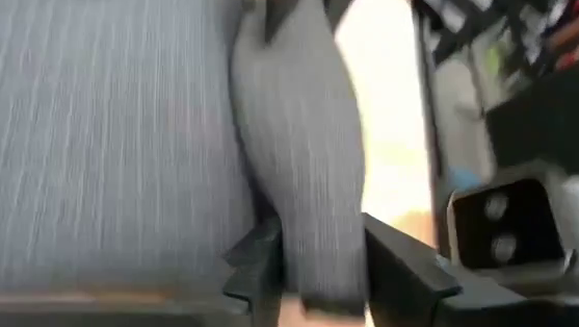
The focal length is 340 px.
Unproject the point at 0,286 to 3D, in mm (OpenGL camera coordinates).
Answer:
(-68, -29, -76)

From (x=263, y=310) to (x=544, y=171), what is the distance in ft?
0.444

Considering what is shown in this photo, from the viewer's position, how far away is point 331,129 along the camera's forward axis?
0.320ft

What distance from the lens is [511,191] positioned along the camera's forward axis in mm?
147

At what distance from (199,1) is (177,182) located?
77 mm

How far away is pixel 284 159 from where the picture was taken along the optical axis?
96 mm

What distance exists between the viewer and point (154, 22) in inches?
4.88

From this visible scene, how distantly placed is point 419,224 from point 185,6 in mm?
146

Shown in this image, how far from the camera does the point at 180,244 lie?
0.100 metres

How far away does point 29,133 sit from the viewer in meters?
0.091

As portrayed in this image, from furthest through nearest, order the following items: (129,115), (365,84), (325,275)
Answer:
(365,84)
(129,115)
(325,275)

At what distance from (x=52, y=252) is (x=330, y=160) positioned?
0.076 m

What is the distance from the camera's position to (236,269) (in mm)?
67

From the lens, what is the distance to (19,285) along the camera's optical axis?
78 millimetres

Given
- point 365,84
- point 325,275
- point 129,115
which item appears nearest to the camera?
point 325,275

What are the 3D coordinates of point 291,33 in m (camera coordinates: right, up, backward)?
(0.001, 0.044, -0.116)

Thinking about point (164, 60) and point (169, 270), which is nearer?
point (169, 270)

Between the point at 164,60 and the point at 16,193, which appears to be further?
the point at 164,60

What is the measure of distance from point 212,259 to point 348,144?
0.054 metres

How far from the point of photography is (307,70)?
0.108 metres

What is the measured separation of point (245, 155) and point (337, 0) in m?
0.075

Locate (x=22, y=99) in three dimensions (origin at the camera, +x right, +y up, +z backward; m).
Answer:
(-0.075, 0.018, -0.093)

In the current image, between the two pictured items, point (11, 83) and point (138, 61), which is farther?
point (138, 61)
